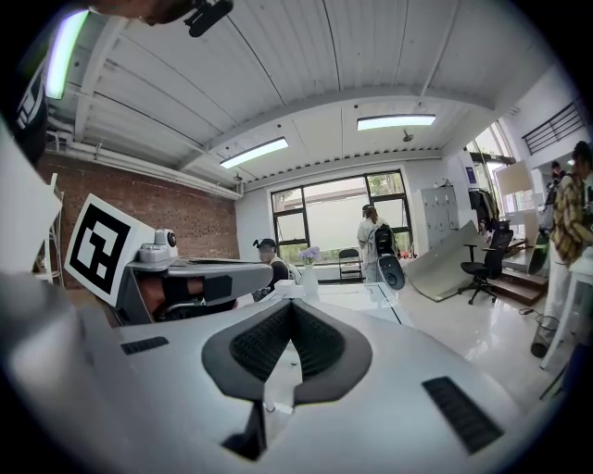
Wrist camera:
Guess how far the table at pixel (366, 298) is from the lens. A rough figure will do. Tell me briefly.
The camera is separated from the table at pixel (366, 298) by 69 centimeters.
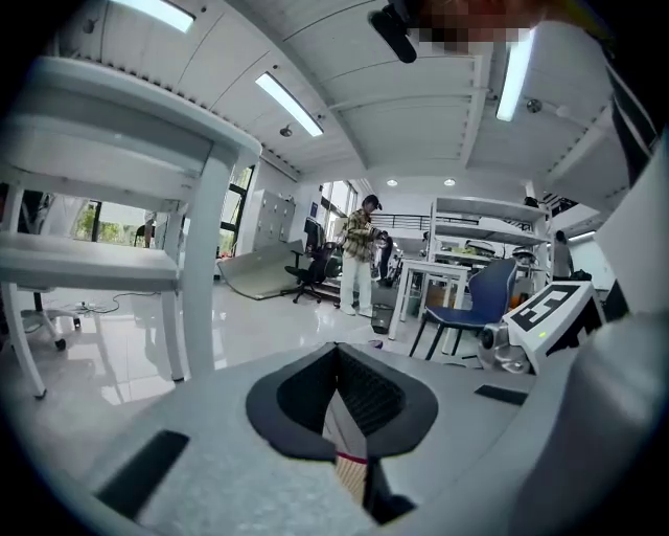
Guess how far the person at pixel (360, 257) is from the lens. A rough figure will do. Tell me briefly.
The camera is separated from the person at pixel (360, 257) by 200 centimeters.
